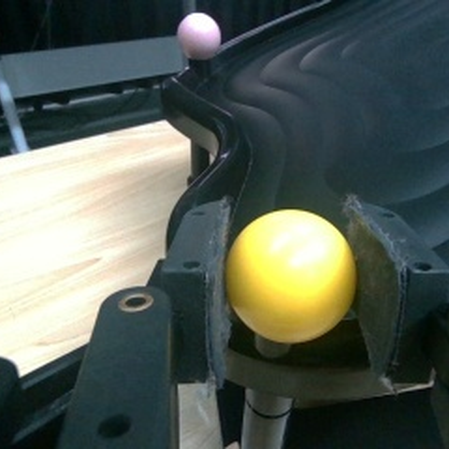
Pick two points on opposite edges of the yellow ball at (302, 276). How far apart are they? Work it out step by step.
Real size ≈ 2.7 cm
Edge pixels: (227, 276), (354, 276)
Size in pixels = 354 − 227 = 127 px
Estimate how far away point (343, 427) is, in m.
0.192
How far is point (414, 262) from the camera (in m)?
0.071
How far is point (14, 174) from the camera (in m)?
0.371
